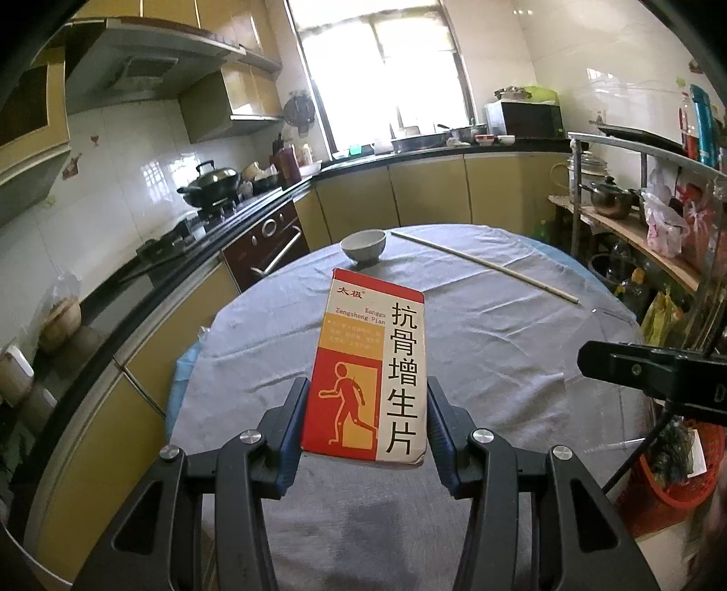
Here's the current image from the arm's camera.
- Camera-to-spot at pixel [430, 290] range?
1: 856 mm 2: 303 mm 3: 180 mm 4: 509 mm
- 4
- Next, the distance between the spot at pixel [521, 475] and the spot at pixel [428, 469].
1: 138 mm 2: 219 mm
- 2
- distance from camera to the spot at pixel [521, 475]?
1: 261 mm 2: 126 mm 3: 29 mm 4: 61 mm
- 4
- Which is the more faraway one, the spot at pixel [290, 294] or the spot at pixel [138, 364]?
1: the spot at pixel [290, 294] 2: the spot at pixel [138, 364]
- 1
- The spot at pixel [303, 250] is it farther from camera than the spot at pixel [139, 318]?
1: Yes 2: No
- 1
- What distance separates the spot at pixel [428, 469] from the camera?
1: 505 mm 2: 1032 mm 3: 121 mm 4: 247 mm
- 4
